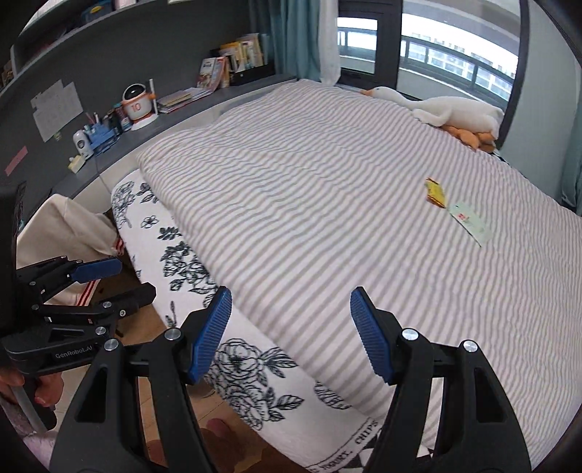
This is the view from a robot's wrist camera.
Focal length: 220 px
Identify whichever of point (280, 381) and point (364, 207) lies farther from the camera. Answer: point (364, 207)
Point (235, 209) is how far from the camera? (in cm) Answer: 50.4
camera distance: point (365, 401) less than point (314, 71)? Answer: yes
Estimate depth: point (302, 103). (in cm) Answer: 90.3
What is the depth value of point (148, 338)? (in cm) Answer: 94.2
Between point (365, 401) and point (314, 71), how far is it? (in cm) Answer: 159.3
